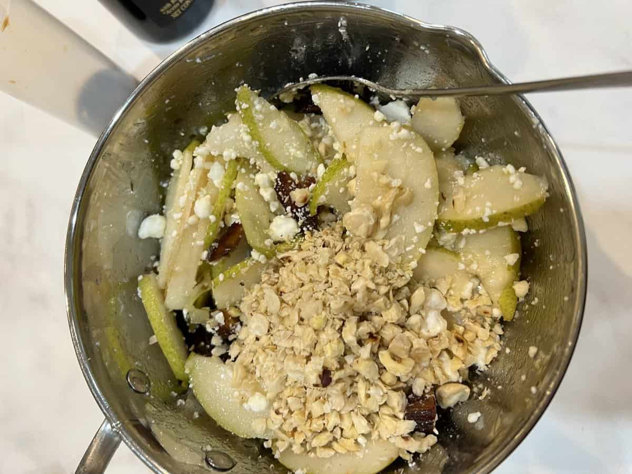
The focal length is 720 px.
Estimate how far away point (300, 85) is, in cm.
26.3
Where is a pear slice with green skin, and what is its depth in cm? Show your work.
Position in the image: (176, 209)
Edge pixels: (160, 287), (192, 141)
Size in pixels = √((192 − 160)² + (287 − 141)²) = 149 px
Real size ≈ 5.4 cm
Depth = focal length × real size / size in pixels = 720 × 5.4 / 149 = 26.1 cm
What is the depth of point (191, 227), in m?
0.255
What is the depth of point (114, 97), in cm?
30.1
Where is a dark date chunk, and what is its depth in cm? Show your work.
Position in the image: (287, 201)
Edge pixels: (281, 171), (310, 230)
Size in pixels = √((310 − 281)² + (230 − 171)²) = 66 px
Real size ≈ 2.3 cm
Depth = focal length × real size / size in pixels = 720 × 2.3 / 66 = 25.1 cm
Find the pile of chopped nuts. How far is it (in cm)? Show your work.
Position in the image: (354, 345)
Edge pixels: (231, 354), (500, 334)
Size in pixels = √((500 − 231)² + (354 − 334)²) = 270 px
Real size ≈ 8.9 cm
Depth = focal length × real size / size in pixels = 720 × 8.9 / 270 = 23.7 cm
